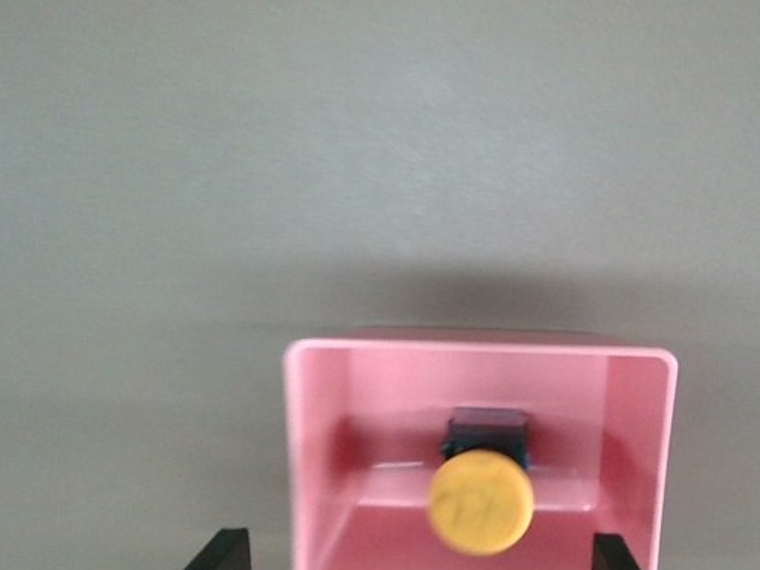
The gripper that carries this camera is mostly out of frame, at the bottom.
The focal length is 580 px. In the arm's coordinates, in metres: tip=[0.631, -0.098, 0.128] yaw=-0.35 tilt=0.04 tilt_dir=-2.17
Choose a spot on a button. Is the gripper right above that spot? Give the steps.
Button: pixel (479, 503)
Going straight down, the gripper lands at: (435, 477)
Gap right in the image ≈ 0.016 m
Gap up in the image ≈ -0.008 m
Image right, in the arm's axes = (cos(yaw), sin(yaw)) = (cos(-0.35), sin(-0.35)) = (0.939, -0.343)
Image up, in the arm's axes = (-sin(yaw), cos(yaw)) = (0.343, 0.939)
Move = gap right × image right + gap up × image up = 0.016 × (0.939, -0.343) + (-0.008) × (0.343, 0.939) = (0.012, -0.013) m
Target = tip + move = (0.631, -0.098) + (0.012, -0.013) = (0.643, -0.111) m
Distance to move = √(0.012² + (-0.013)²) = 0.018 m
Lined up (within 0.02 m)? 0.018 < 0.02, so yes
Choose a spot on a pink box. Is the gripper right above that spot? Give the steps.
Pink box: pixel (308, 468)
Going straight down, the gripper lands at: (435, 477)
Gap right in the image ≈ -0.051 m
Gap up in the image ≈ -0.003 m
Image right, in the arm's axes = (cos(yaw), sin(yaw)) = (cos(-0.35), sin(-0.35)) = (0.939, -0.343)
Image up, in the arm's axes = (-sin(yaw), cos(yaw)) = (0.343, 0.939)
Move = gap right × image right + gap up × image up = -0.051 × (0.939, -0.343) + (-0.003) × (0.343, 0.939) = (-0.049, 0.015) m
Target = tip + move = (0.631, -0.098) + (-0.049, 0.015) = (0.582, -0.083) m
Distance to move = √((-0.049)² + 0.015²) = 0.051 m
Lined up (within 0.02 m)? 0.051 ≥ 0.02, so no
